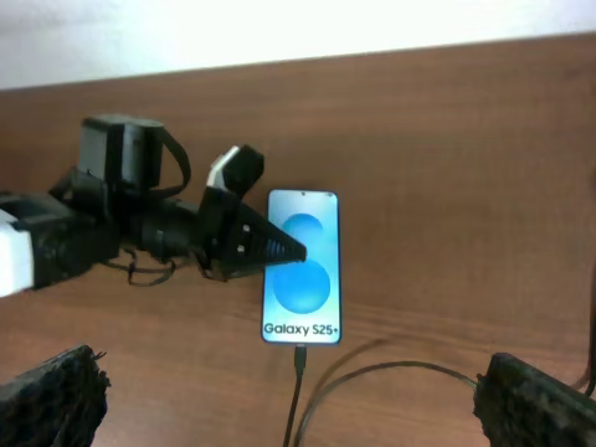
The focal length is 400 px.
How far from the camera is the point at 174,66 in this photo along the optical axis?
0.71m

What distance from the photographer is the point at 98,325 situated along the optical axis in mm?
520

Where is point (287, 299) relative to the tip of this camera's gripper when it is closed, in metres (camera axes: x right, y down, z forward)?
(-0.009, 0.040, 0.297)

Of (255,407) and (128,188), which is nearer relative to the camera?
(128,188)

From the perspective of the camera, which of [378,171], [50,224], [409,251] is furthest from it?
[378,171]

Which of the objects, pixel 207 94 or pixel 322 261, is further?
pixel 207 94

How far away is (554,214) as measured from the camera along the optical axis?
0.43 meters

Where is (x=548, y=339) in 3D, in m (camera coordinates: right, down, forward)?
(0.237, 0.110, 0.380)

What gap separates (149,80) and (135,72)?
0.119 feet

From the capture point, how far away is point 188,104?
67.0cm

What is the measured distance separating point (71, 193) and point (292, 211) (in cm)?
20.6

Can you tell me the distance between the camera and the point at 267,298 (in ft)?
1.33

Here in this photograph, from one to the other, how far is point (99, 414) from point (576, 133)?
1.783 ft

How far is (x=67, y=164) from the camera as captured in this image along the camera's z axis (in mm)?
686

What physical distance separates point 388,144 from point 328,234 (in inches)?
7.10

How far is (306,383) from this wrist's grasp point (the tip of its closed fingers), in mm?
352

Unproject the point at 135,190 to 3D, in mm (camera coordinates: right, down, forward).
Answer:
(-140, -28, 345)

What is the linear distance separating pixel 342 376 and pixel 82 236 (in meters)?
0.28

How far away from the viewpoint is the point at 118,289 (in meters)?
0.54

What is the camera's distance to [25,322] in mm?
555

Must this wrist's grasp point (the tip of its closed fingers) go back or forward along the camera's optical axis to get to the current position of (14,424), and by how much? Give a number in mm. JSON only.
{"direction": "back", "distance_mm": 28}

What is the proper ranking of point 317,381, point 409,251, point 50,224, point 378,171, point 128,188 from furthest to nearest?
point 378,171 → point 409,251 → point 317,381 → point 128,188 → point 50,224

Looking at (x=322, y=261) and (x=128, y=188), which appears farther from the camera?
(x=322, y=261)

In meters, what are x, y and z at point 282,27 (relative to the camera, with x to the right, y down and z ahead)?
(-0.023, -0.291, 0.595)

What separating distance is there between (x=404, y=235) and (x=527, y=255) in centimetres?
12.6

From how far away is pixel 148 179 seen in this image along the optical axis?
357 mm

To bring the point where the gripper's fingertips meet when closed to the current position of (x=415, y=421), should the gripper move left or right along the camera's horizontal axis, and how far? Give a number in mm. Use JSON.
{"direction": "right", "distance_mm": 112}
